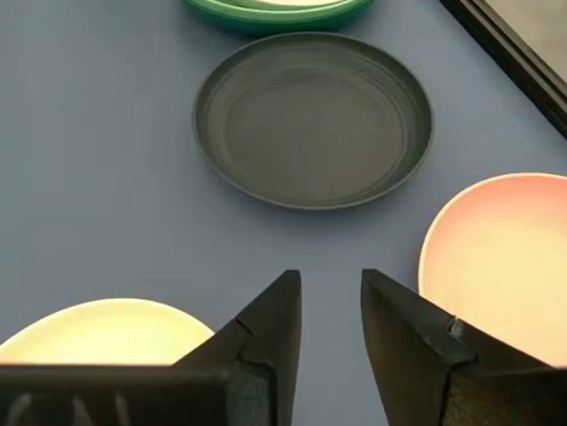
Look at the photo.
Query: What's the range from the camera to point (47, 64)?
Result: ~379 millimeters
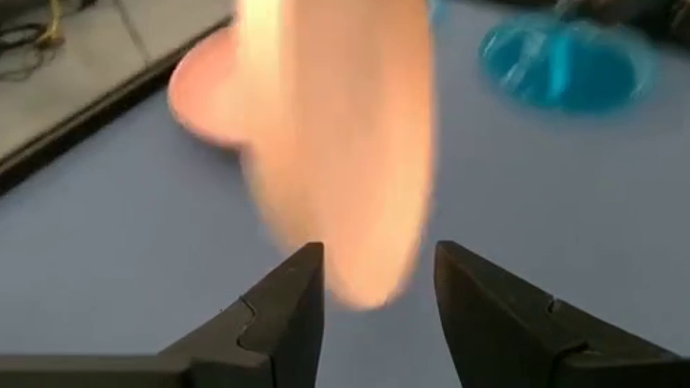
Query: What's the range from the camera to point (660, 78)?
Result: ~436 millimeters
